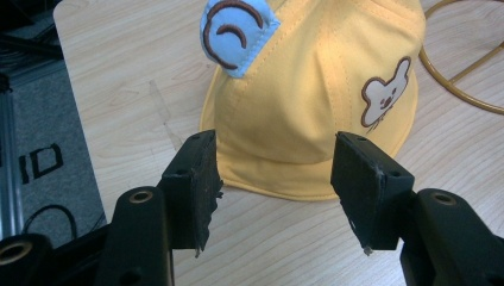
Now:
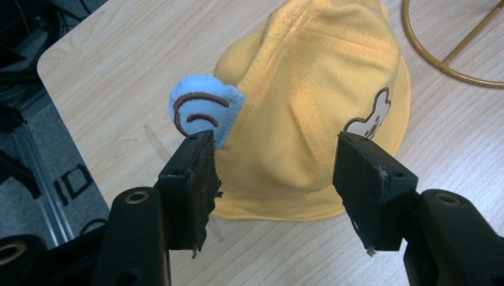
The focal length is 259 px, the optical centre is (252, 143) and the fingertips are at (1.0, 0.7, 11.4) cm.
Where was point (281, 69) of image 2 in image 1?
[317, 10]
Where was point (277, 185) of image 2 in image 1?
[286, 133]
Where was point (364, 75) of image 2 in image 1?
[391, 41]
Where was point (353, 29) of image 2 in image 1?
out of view
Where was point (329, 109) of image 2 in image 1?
[354, 63]
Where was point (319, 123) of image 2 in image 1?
[342, 74]
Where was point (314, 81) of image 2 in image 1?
[343, 37]
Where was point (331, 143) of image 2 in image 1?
[349, 96]
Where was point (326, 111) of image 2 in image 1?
[350, 64]
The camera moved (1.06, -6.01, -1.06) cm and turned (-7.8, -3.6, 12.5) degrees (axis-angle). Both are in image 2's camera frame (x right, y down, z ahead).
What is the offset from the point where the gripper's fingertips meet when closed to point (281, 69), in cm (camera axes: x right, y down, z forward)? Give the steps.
Same point in image 1: (317, 10)
Lens distortion: small
Corrected for the turn = (317, 10) rotated by (7.8, 3.6, -12.5) degrees = (303, -55)
Shift in y = -55 - 69 = -124 px
Pixels from centre = -55 - 143 = -198 px
Depth = (focal length * move down - pixels from centre * move ahead) / shift = (259 * (-6.01) - (-198) * (-1.06)) / (-124) = (-1556.59 - 209.88) / (-124) = -1766.47 / (-124) = 14.2 cm
Right of the camera = (x - centre x) * depth / focal length = (281 - 252) * 14.2 / 259 = 1.6 cm
Down from the camera = (y - centre y) * depth / focal length = (69 - 143) * 14.2 / 259 = -4.1 cm
From the fingertips = (right, down, depth) - fingertips = (1.6, -4.1, 14.2) - (1.0, 0.7, 11.4) = (0.6, -4.8, 2.8) cm
Between the fingers? no
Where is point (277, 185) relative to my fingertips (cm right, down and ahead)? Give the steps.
Same point in image 1: (286, 133)
Lens distortion: small
Corrected for the turn = (286, 133) rotated by (7.8, 3.6, -12.5) degrees = (296, 88)
Shift in y = 88 - 185 = -97 px
Pixels from centre = 88 - 143 = -55 px
Depth = (focal length * move down - pixels from centre * move ahead) / shift = (259 * (-6.01) - (-55) * (-1.06)) / (-97) = (-1556.59 - 58.3) / (-97) = -1614.89 / (-97) = 16.6 cm
Right of the camera = (x - centre x) * depth / focal length = (277 - 252) * 16.6 / 259 = 1.6 cm
Down from the camera = (y - centre y) * depth / focal length = (185 - 143) * 16.6 / 259 = 2.7 cm
From the fingertips = (right, down, depth) - fingertips = (1.6, 2.7, 16.6) - (1.0, 0.7, 11.4) = (0.6, 2.0, 5.2) cm
Between the fingers? no
